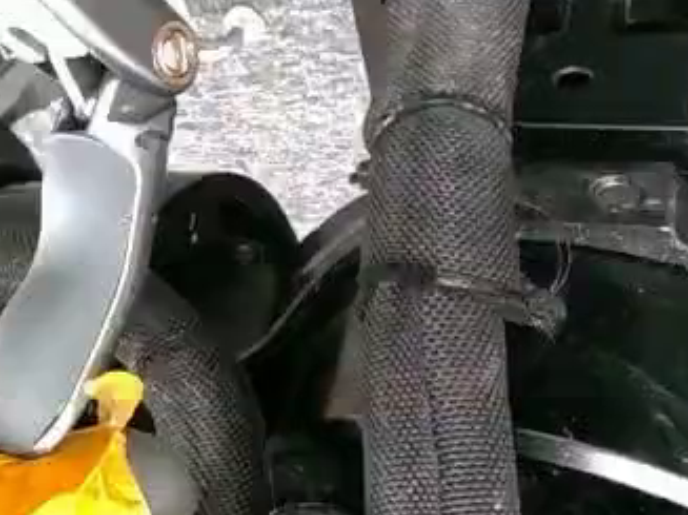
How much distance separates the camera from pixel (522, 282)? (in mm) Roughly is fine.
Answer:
128
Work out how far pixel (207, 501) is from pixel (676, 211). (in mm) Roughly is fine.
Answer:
80
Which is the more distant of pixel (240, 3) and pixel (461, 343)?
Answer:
pixel (240, 3)
